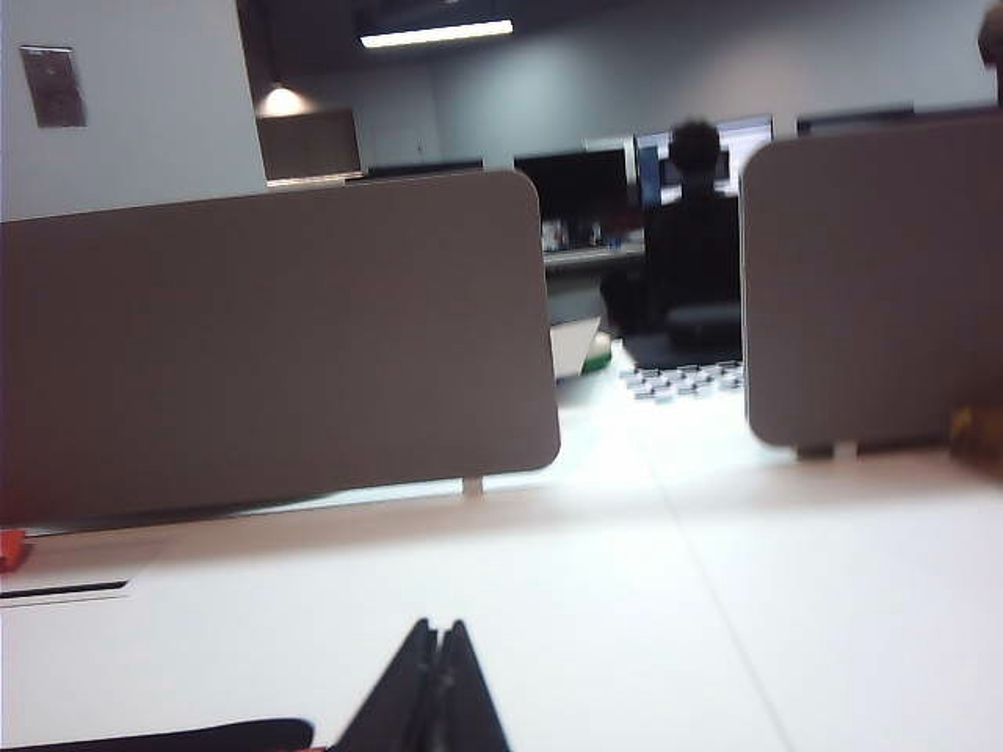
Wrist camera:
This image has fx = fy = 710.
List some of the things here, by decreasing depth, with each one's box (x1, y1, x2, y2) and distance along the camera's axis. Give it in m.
- ceiling light: [360, 20, 514, 49]; 4.698 m
- black computer monitor: [514, 149, 633, 219]; 4.184 m
- green object: [581, 332, 613, 374]; 1.258 m
- black and white checkerboard: [621, 360, 744, 403]; 1.136 m
- red object: [0, 530, 25, 573]; 0.739 m
- gray desk divider panel: [0, 172, 559, 525]; 0.735 m
- gray desk divider panel: [743, 118, 1003, 446]; 0.710 m

